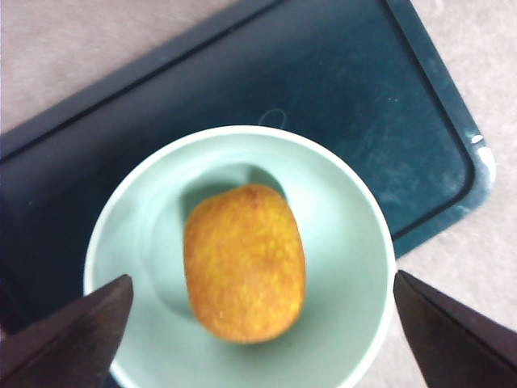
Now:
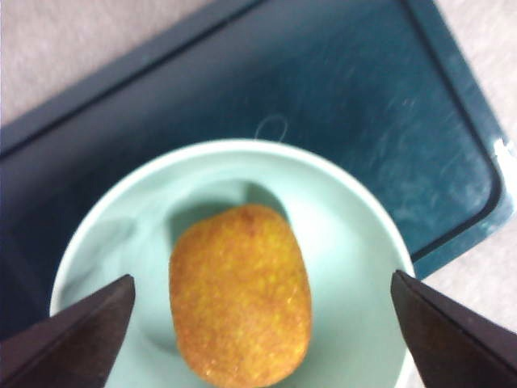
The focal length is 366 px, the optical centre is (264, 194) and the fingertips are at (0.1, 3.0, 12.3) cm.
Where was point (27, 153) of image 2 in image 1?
[58, 139]
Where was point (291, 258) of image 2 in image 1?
[288, 228]
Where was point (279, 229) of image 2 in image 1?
[278, 204]
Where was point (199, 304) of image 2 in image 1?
[210, 264]
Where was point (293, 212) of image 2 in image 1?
[290, 191]
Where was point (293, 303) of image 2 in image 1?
[290, 266]
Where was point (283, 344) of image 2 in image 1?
[281, 301]
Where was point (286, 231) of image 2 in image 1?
[284, 206]
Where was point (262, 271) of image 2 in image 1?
[263, 238]
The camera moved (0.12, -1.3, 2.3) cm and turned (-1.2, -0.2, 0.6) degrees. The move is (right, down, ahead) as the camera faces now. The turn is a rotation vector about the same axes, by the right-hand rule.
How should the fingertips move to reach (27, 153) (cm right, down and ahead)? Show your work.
Match in image 1: (58, 139)
Lens distortion: small
Without the rotation = (58, 139) rotated by (1.2, 0.2, -0.6) degrees = (58, 133)
Shift in x = 58 - 27 = 31 px
Pixels from centre = 58 - 264 = -206 px
Depth = (focal length * move right - pixels from centre * move ahead) / shift = (366 * 0.12 - (-206) * 2.3) / 31 = (43.92 - (-473.8)) / 31 = 517.72 / 31 = 16.7 cm
Right of the camera = (x - centre x) * depth / focal length = (27 - 264) * 16.7 / 366 = -10.8 cm
Down from the camera = (y - centre y) * depth / focal length = (153 - 194) * 16.7 / 366 = -1.9 cm
Offset = (right, down, depth) - fingertips = (-10.8, -1.9, 16.7) - (0.1, 3.0, 12.3) = (-10.9, -4.9, 4.4) cm
Would closing now pinch that exact spot? no
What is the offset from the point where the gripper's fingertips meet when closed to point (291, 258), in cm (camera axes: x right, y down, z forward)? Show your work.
Match in image 1: (288, 228)
Lens distortion: small
Without the rotation = (288, 228) rotated by (1.2, 0.2, -0.6) degrees = (290, 220)
Shift in y = 220 - 258 = -38 px
Pixels from centre = 220 - 194 = 26 px
Depth = (focal length * move down - pixels from centre * move ahead) / shift = (366 * (-1.3) - 26 * 2.3) / (-38) = (-475.8 - 59.8) / (-38) = -535.6 / (-38) = 14.1 cm
Right of the camera = (x - centre x) * depth / focal length = (291 - 264) * 14.1 / 366 = 1.0 cm
Down from the camera = (y - centre y) * depth / focal length = (258 - 194) * 14.1 / 366 = 2.5 cm
Offset = (right, down, depth) - fingertips = (1.0, 2.5, 14.1) - (0.1, 3.0, 12.3) = (0.9, -0.5, 1.8) cm
Would closing now pinch that exact spot? no
